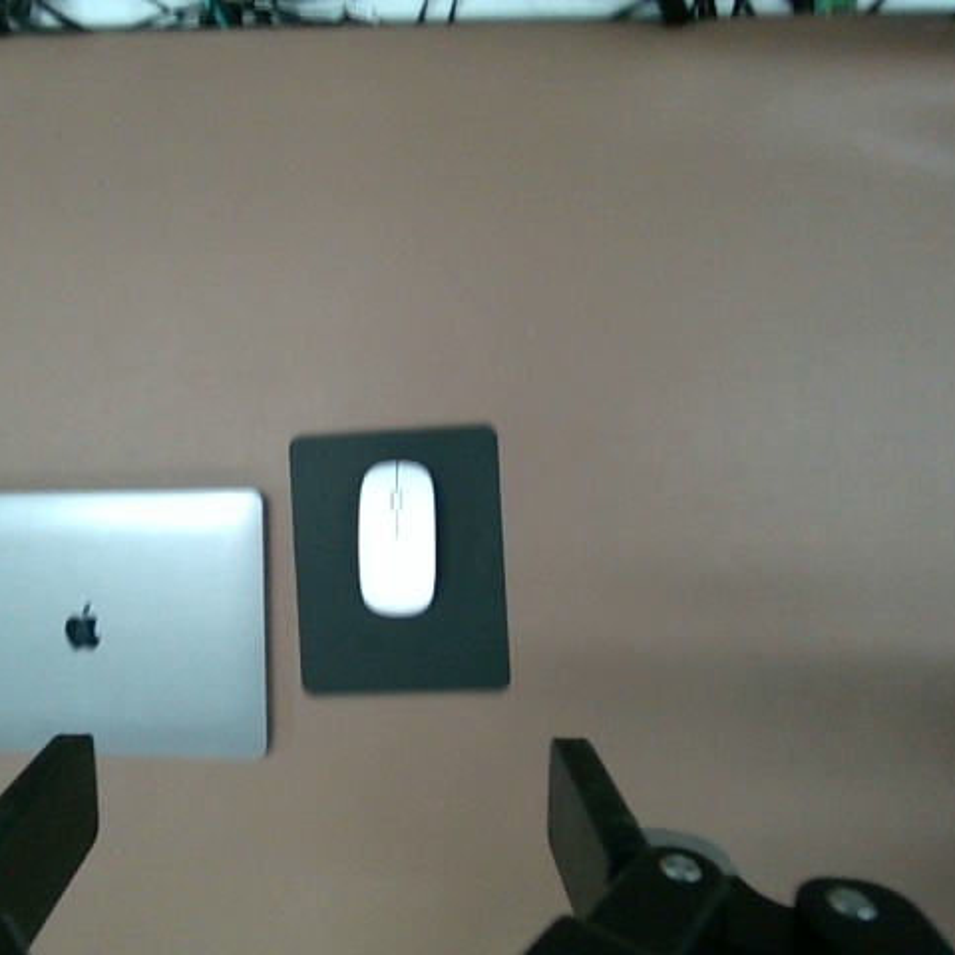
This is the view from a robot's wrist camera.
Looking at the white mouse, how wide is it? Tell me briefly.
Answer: Somewhere near 58 mm.
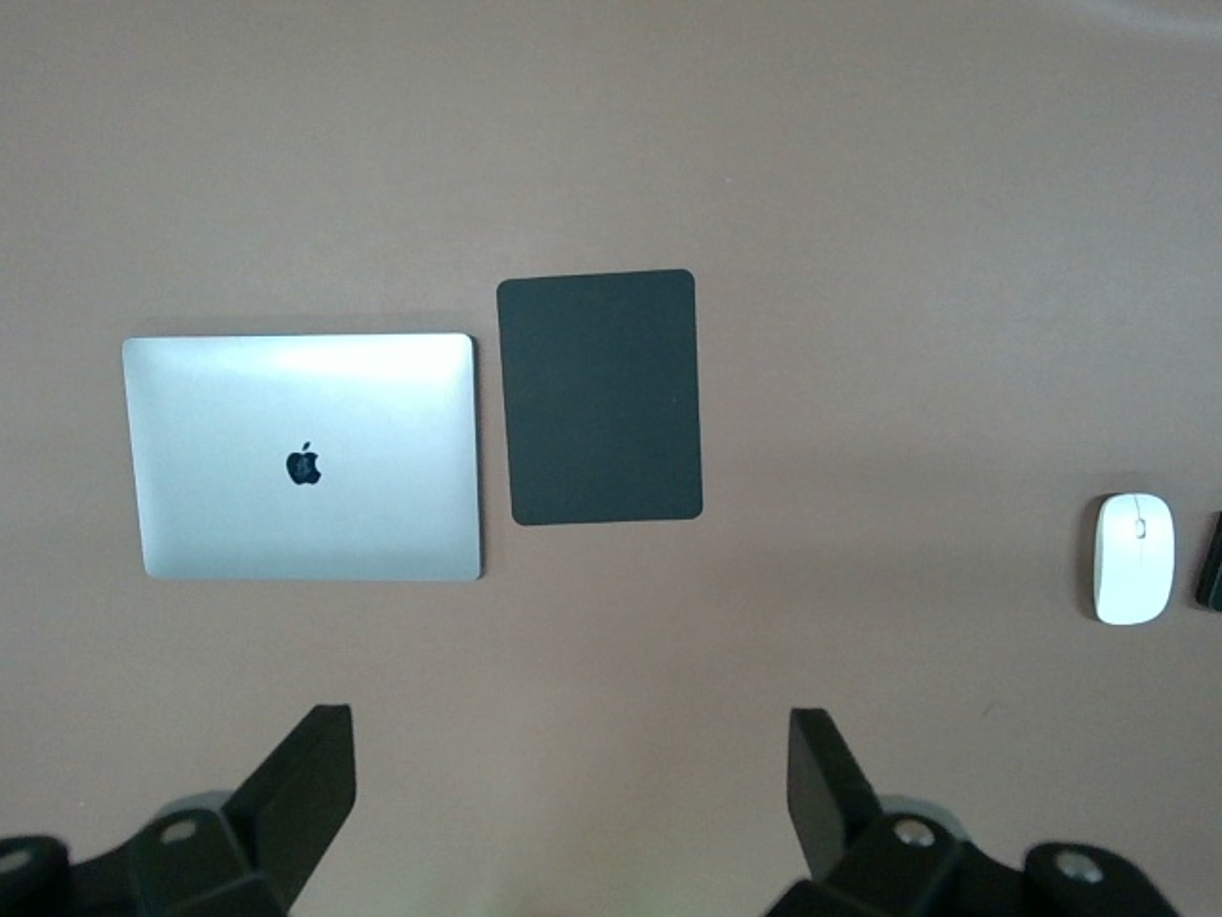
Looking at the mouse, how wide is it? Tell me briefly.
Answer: Somewhere near 60 mm.
